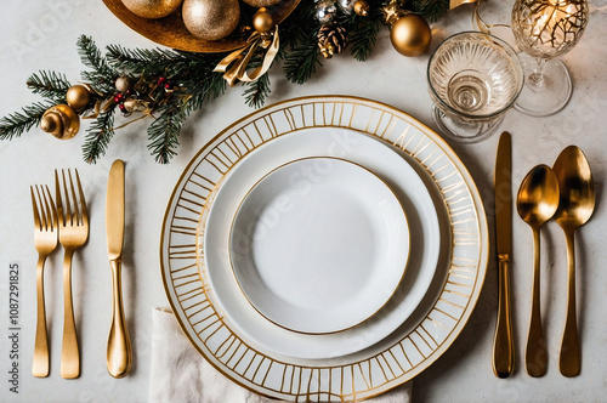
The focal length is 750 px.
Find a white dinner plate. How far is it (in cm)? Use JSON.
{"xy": [308, 149], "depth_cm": 76.7}
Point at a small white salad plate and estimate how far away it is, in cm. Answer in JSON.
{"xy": [319, 245], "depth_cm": 76.2}
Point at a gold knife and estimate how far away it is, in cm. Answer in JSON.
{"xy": [503, 260], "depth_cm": 76.1}
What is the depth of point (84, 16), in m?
0.84
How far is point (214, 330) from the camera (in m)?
0.76
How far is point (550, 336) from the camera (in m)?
0.76
